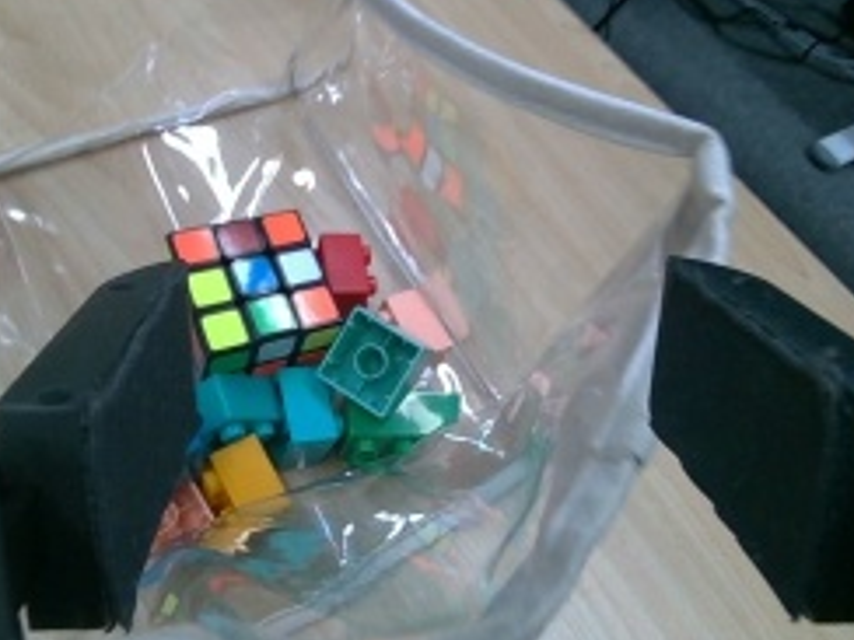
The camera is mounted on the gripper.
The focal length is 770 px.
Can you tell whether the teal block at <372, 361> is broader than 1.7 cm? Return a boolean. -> true
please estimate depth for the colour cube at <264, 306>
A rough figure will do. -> Roughly 29 cm from the viewpoint.
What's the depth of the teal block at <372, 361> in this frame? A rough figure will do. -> That's 29 cm.
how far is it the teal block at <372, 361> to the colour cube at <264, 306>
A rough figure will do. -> Straight line: 5 cm.
